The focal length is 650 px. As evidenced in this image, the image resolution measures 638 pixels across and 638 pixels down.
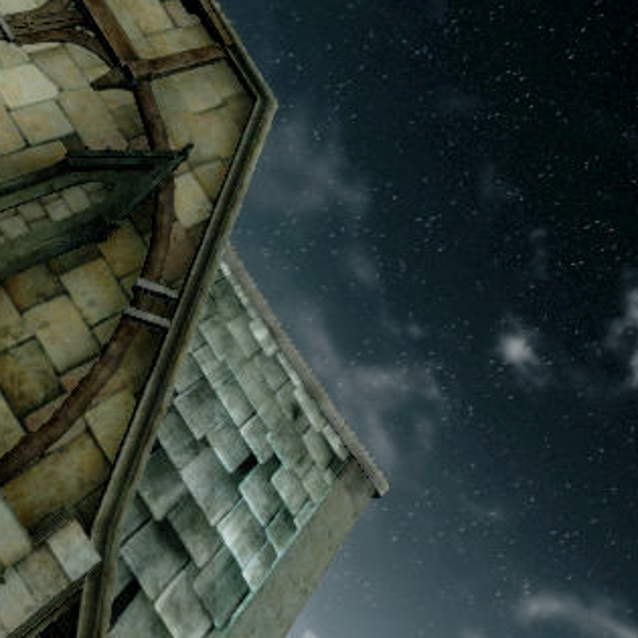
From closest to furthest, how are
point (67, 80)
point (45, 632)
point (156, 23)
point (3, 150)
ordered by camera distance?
point (45, 632) < point (3, 150) < point (67, 80) < point (156, 23)

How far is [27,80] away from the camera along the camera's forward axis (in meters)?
8.37

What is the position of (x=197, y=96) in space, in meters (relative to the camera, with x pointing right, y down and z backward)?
(-1.89, -3.43, -9.68)

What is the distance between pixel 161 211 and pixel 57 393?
2605 millimetres

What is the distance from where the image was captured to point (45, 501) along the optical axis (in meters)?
7.43

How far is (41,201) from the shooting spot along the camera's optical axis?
769 centimetres

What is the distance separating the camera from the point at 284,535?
1006 centimetres

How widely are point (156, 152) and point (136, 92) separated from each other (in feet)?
4.37

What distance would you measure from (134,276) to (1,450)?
244 centimetres

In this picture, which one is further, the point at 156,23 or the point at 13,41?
the point at 156,23

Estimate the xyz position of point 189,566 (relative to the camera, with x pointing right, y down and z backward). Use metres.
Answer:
(-1.62, 2.99, -8.70)

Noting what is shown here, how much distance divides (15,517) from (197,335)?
391 cm

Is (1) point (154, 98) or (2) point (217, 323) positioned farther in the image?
(2) point (217, 323)

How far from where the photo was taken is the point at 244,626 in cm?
893

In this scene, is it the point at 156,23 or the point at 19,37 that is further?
the point at 156,23

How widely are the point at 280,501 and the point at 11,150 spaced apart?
6140 millimetres

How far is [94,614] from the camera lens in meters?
7.24

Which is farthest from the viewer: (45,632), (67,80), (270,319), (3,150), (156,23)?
(270,319)

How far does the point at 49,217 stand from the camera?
771cm

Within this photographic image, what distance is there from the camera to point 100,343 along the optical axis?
8093 mm

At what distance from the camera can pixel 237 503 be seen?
965 cm

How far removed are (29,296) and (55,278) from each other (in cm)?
36

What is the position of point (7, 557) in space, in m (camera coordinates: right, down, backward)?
(-3.02, 2.24, -6.91)
